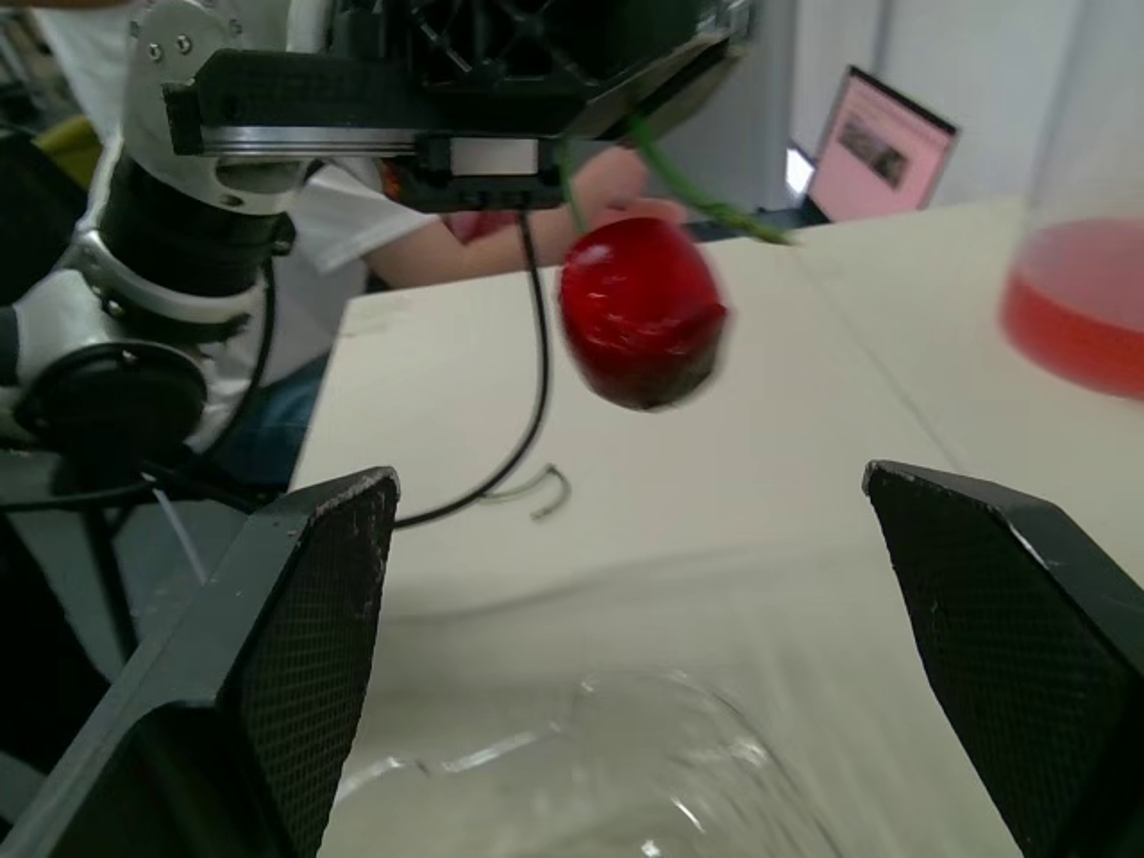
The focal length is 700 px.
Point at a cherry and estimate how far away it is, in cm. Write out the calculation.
Location: (644, 313)
Edge pixels: (607, 225), (677, 401)
Size in pixels = sqrt((677 - 607)^2 + (401 - 225)^2) = 189 px
True size: about 2.7 cm
Distance from the camera = focal length * true size / size in pixels = 700 * 2.7 / 189 = 10.0 cm
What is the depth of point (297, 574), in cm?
6.7
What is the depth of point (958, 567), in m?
0.080
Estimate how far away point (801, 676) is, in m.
0.300
